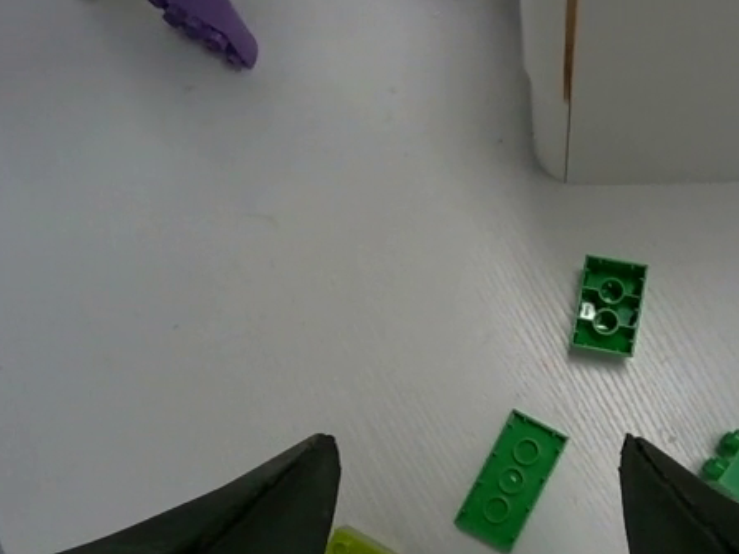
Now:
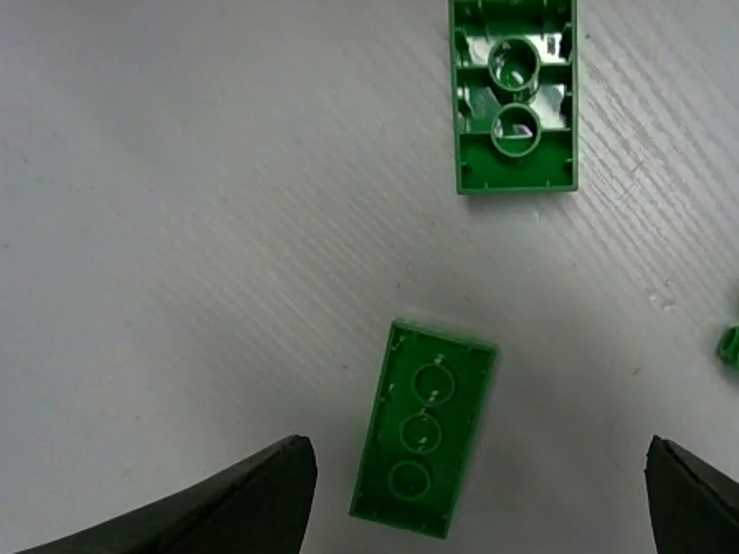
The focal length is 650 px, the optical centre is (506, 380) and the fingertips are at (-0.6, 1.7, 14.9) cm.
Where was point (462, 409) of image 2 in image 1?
[541, 469]
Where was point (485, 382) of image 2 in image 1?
[558, 456]
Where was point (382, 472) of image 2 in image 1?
[481, 500]
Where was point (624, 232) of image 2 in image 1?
[652, 392]
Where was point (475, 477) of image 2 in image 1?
[536, 520]
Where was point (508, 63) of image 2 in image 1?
[607, 292]
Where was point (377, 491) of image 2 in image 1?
[474, 512]
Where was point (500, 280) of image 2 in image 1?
[577, 403]
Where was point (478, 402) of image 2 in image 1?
[551, 467]
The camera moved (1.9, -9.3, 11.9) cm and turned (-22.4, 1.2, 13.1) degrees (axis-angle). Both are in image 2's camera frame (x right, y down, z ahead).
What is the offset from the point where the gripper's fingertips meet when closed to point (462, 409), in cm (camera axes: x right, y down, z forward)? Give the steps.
Same point in image 1: (541, 469)
Lens distortion: small
Corrected for the turn = (541, 469) rotated by (22.4, -1.2, -13.1) degrees = (518, 204)
Parallax in y = 204 - 409 = -205 px
Pixels from centre = 204 - 380 = -176 px
Depth = (focal length * move down - pixels from centre * move ahead) / parallax = (650 * (-9.3) - (-176) * 11.9) / (-205) = (-6045 - (-2094.4)) / (-205) = -3950.6 / (-205) = 19.3 cm
Right of the camera = (x - centre x) * depth / focal length = (462 - 506) * 19.3 / 650 = -1.3 cm
Down from the camera = (y - centre y) * depth / focal length = (409 - 380) * 19.3 / 650 = 0.9 cm
Offset = (right, down, depth) - fingertips = (-1.3, 0.9, 19.3) - (-0.6, 1.7, 14.9) = (-0.7, -0.8, 4.4) cm
Between the fingers? no
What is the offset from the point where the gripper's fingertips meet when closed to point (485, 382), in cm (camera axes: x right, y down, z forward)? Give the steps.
Same point in image 1: (558, 456)
Lens distortion: small
Corrected for the turn = (558, 456) rotated by (22.4, -1.2, -13.1) degrees = (532, 186)
Parallax in y = 186 - 382 = -196 px
Pixels from centre = 186 - 380 = -194 px
Depth = (focal length * move down - pixels from centre * move ahead) / parallax = (650 * (-9.3) - (-194) * 11.9) / (-196) = (-6045 - (-2308.6)) / (-196) = -3736.4 / (-196) = 19.1 cm
Right of the camera = (x - centre x) * depth / focal length = (485 - 506) * 19.1 / 650 = -0.6 cm
Down from the camera = (y - centre y) * depth / focal length = (382 - 380) * 19.1 / 650 = 0.1 cm
Offset = (right, down, depth) - fingertips = (-0.6, 0.1, 19.1) - (-0.6, 1.7, 14.9) = (0.0, -1.6, 4.2) cm
Between the fingers? no
